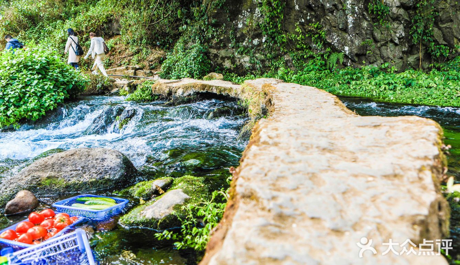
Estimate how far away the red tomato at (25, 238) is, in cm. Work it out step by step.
Opposite edges: (17, 238), (32, 242)
Actual size ≈ 13.7 cm
Size in the image = sqrt((32 - 17)^2 + (242 - 238)^2) = 16 px
Focal length ≈ 290 px
Depth = focal length * actual size / size in the image = 290 * 13.7 / 16 = 248.3 cm
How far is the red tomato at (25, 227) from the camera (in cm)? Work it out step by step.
Opposite edges: (16, 232), (30, 221)
Actual size ≈ 16.1 cm
Size in the image = sqrt((30 - 16)^2 + (232 - 221)^2) = 18 px
Depth = focal length * actual size / size in the image = 290 * 16.1 / 18 = 259.4 cm
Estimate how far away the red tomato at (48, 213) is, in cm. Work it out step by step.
Opposite edges: (39, 213), (55, 213)
Actual size ≈ 16.0 cm
Size in the image = 55 - 39 = 16 px
Depth = focal length * actual size / size in the image = 290 * 16.0 / 16 = 290.0 cm
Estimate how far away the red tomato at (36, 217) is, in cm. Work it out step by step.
Opposite edges: (28, 218), (44, 218)
Actual size ≈ 16.2 cm
Size in the image = 44 - 28 = 16 px
Depth = focal length * actual size / size in the image = 290 * 16.2 / 16 = 293.6 cm
